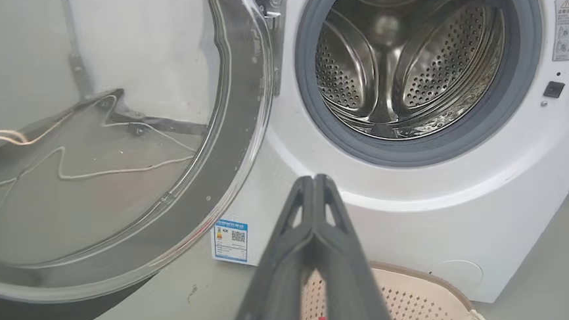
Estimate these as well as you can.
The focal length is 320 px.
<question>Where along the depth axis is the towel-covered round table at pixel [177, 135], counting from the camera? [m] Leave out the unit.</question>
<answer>No towel-covered round table visible.</answer>
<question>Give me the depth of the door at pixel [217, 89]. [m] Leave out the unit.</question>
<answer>0.36</answer>
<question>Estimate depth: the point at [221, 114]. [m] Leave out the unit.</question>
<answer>0.37</answer>
